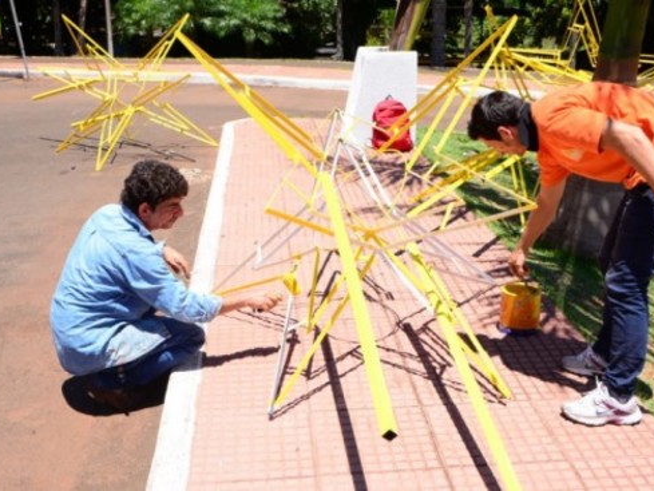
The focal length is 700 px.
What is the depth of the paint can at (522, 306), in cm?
401.2
